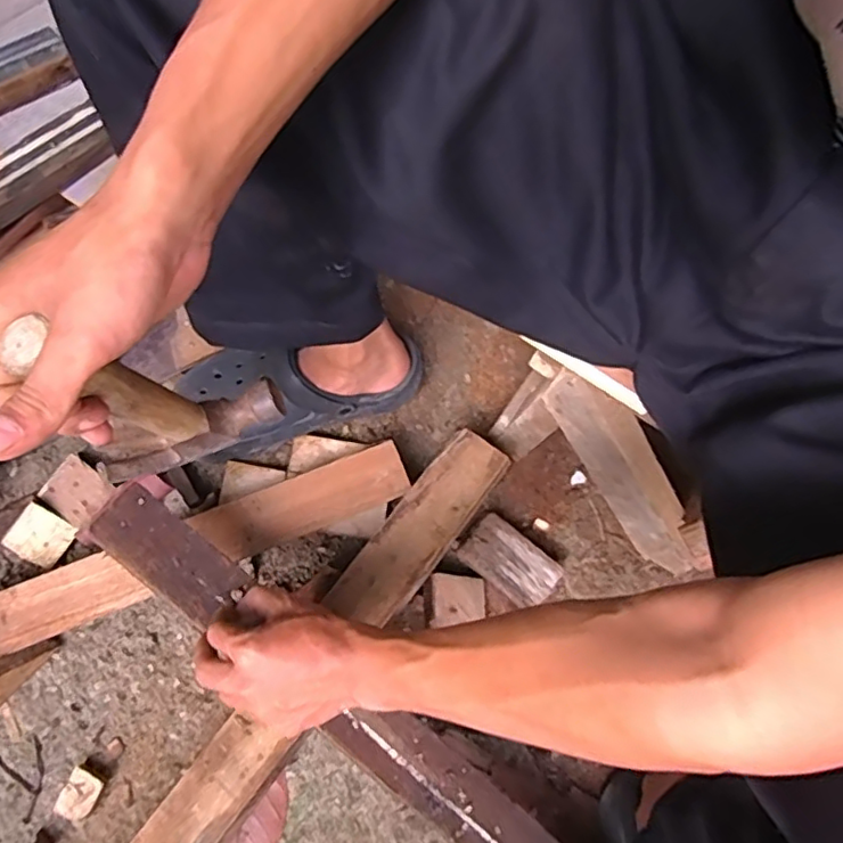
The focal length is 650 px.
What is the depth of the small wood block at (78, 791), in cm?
58.0
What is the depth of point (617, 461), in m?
0.60
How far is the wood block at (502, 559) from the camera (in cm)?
68.8
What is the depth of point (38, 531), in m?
0.65
